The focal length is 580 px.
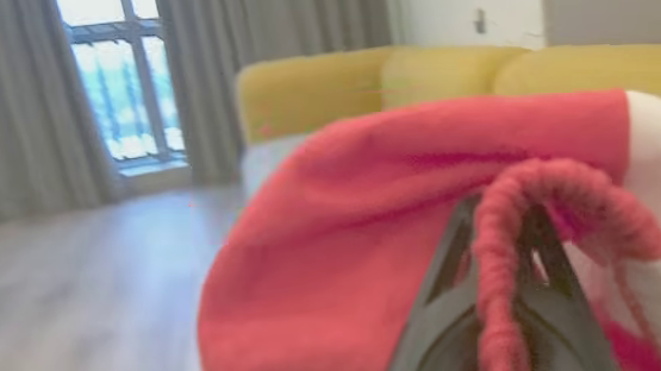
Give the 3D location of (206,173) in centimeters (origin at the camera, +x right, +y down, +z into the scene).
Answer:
(-67.2, -7.6, 362.5)

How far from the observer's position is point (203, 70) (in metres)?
3.525

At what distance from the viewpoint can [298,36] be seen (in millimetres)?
3553

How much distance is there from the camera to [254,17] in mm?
3500

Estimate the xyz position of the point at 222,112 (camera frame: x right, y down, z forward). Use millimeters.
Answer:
(-586, -420, 3577)

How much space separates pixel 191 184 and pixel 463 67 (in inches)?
88.92

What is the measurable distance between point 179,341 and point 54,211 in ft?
6.789

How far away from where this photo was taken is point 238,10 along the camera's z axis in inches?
136.98

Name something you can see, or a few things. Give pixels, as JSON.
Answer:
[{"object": "garment", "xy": [328, 307]}]

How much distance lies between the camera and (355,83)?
2.699 metres

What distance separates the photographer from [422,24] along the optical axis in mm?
2948

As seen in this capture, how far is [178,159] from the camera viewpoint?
12.254 ft

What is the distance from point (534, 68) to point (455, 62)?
0.510 metres

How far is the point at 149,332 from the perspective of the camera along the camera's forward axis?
1.876 m
